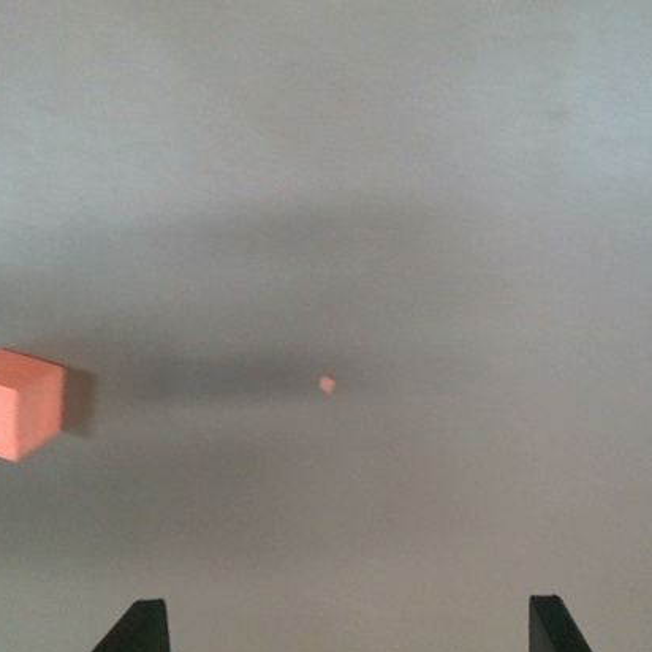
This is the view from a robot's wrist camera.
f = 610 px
Q: how much to nudge the hand left or right for the orange block at <3, 396>
(in centimetres)
A: left: 28.7 centimetres
Q: on the wrist cam picture how far up or down is the orange block at <3, 396> from where the fingers aim
(in centimetres)
A: up: 1.3 centimetres
Q: tcp to the orange block at <3, 396> along the approach axis, how far
(in centimetres)
A: ~31.5 centimetres
